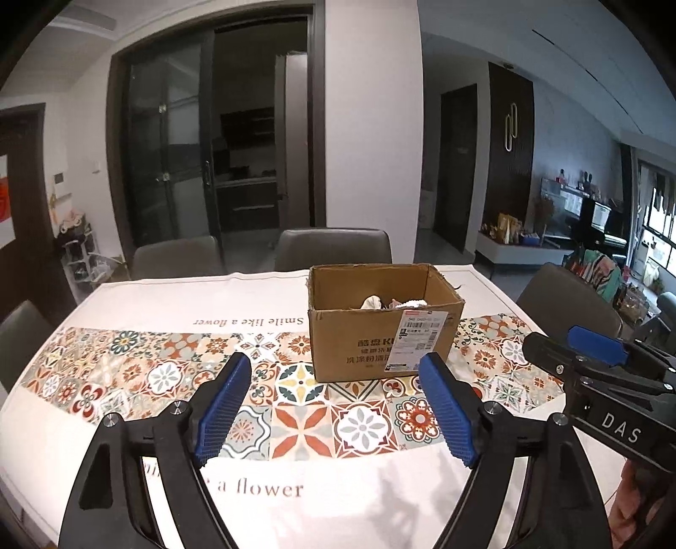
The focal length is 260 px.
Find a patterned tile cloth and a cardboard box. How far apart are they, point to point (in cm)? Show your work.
Patterned tile cloth: pixel (153, 378), depth: about 39.4 cm
Cardboard box: pixel (355, 343), depth: about 37.5 cm
Difference across the image: about 39.5 cm
Depth difference = 39.4 - 37.5 = 1.9 cm
Distance = sqrt(difference across the image^2 + depth difference^2) = sqrt(39.5^2 + 1.9^2) = 39.5 cm
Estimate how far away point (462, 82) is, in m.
2.097
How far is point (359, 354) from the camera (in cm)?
38.6
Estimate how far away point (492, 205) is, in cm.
229.1
